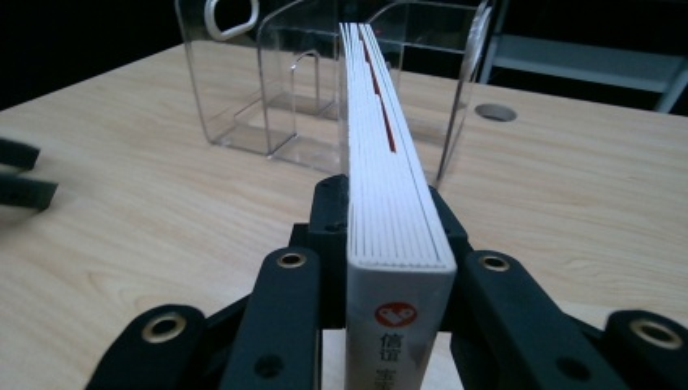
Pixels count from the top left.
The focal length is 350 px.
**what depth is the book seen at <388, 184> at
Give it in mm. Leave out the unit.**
84

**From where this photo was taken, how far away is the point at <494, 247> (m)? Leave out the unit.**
0.258

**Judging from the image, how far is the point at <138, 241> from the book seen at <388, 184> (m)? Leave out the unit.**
0.244

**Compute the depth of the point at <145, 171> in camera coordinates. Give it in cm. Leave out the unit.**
32.9

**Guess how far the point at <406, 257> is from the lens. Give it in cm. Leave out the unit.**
6.5

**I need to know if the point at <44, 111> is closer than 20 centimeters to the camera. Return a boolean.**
false

